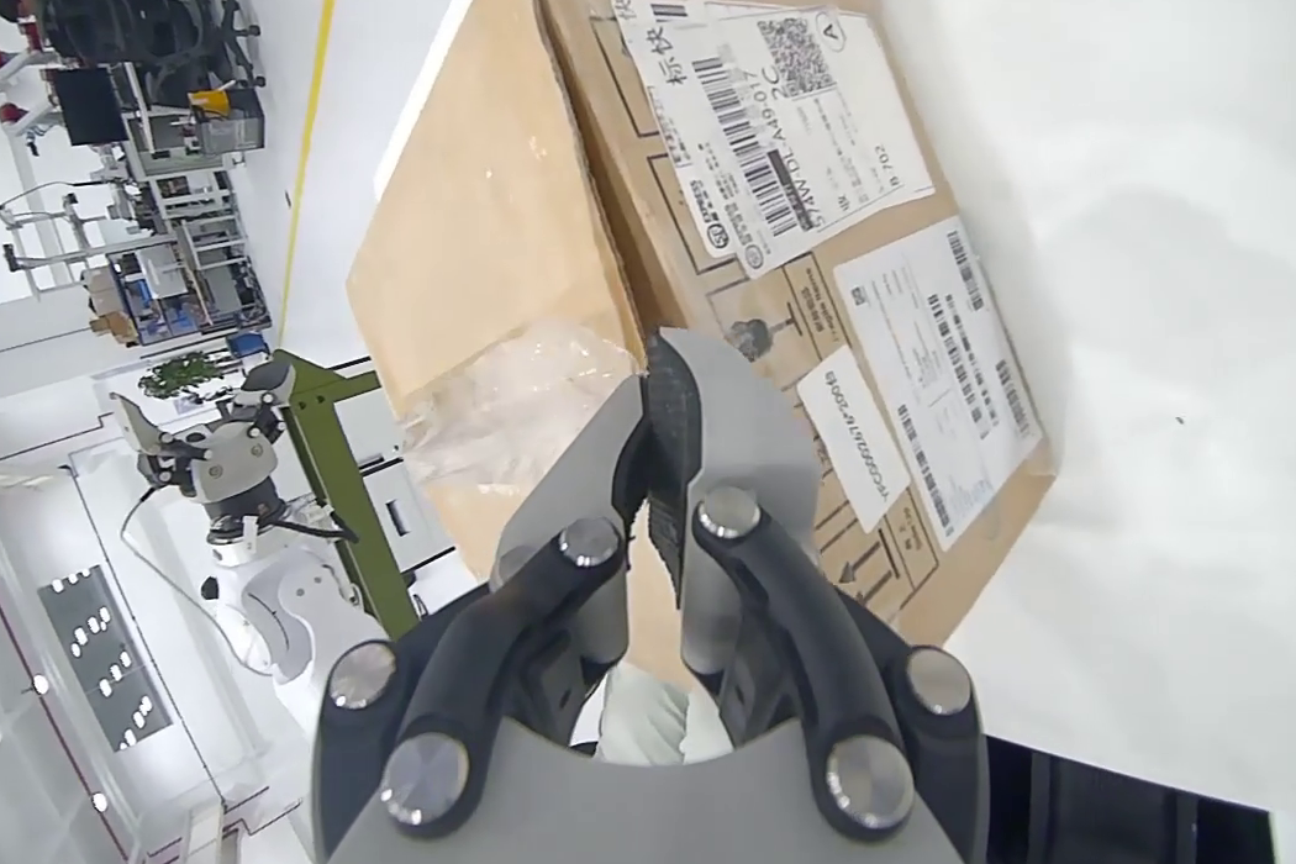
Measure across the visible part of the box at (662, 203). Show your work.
Real size ≈ 24.9 cm
Opposite edges: (427, 99), (1015, 359)
Size in pixels = √((1015 - 427)² + (359 - 99)²) = 643 px
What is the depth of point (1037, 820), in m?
0.588
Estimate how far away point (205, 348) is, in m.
5.330
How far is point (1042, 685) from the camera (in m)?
0.295
